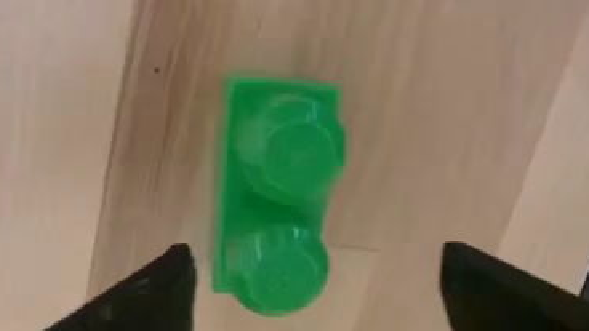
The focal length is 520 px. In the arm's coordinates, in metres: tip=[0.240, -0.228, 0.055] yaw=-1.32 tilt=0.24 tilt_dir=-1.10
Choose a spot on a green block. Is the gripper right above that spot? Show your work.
Green block: pixel (282, 135)
Where the gripper would land: (289, 228)
Gap right in the picture: about -0.003 m
Gap up in the picture: about 0.025 m
Picture right, in the arm's axes = (cos(yaw), sin(yaw)) = (cos(-1.32), sin(-1.32)) = (0.248, -0.969)
Picture up, in the arm's axes = (-sin(yaw), cos(yaw)) = (0.969, 0.248)
Move = gap right * picture right + gap up * picture up = -0.003 * (0.248, -0.969) + 0.025 * (0.969, 0.248) = (0.023, 0.009) m
Goal = tip + move = (0.240, -0.228) + (0.023, 0.009) = (0.263, -0.219) m
Distance to move = sqrt(0.023^2 + 0.009^2) = 0.025 m
Lined up (within 0.02 m)? 0.025 >= 0.02, so no
